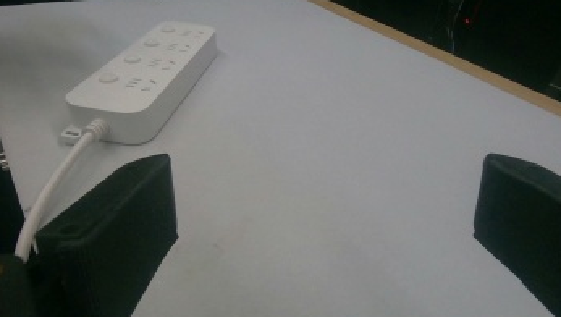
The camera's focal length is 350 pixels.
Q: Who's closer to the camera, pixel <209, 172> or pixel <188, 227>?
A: pixel <188, 227>
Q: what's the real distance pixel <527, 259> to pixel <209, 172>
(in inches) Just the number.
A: 9
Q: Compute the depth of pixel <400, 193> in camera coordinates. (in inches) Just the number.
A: 11
